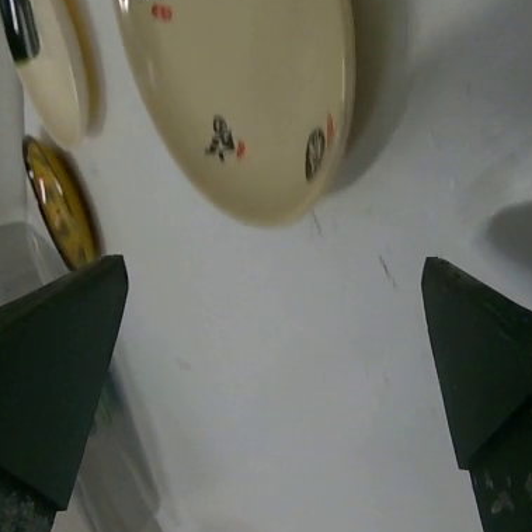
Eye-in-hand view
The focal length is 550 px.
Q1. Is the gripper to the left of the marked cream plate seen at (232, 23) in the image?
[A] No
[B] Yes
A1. A

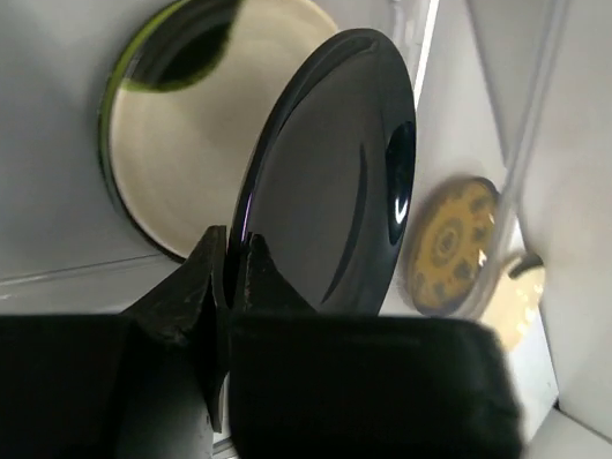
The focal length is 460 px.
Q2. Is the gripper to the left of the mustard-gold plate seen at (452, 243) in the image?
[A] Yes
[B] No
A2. A

